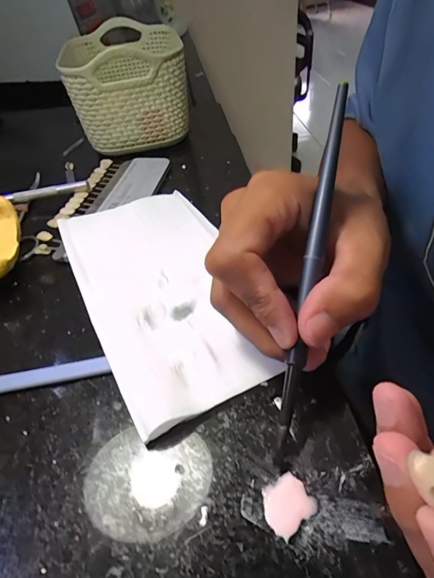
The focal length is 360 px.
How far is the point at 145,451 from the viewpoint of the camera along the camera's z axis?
157 mm

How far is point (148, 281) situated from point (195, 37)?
88.4 cm

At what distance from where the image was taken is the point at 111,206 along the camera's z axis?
0.29 meters

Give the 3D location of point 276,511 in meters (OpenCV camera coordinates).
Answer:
(0.022, 0.084, 0.136)

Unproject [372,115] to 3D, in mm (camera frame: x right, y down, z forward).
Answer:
(136, -152, 316)

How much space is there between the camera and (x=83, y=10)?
1.913ft

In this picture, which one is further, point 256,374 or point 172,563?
point 256,374

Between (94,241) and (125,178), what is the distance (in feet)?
0.23

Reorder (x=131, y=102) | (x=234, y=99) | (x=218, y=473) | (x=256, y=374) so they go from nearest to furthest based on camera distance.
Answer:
(x=218, y=473), (x=256, y=374), (x=131, y=102), (x=234, y=99)

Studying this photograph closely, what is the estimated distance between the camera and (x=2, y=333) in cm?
21.5

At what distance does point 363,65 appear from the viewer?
0.32 metres

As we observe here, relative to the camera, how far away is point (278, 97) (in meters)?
1.14

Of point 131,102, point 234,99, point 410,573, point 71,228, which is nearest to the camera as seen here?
point 410,573

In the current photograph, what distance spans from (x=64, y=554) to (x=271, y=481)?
0.267ft

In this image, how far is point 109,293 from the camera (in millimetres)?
334

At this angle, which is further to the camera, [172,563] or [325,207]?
[325,207]

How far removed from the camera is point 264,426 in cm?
16.0

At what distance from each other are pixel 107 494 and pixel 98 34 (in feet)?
1.61

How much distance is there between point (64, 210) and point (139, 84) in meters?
0.13

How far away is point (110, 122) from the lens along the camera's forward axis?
0.34m

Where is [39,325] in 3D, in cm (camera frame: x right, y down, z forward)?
(-10.6, 2.2, 21.6)

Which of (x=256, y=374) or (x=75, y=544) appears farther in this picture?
(x=256, y=374)
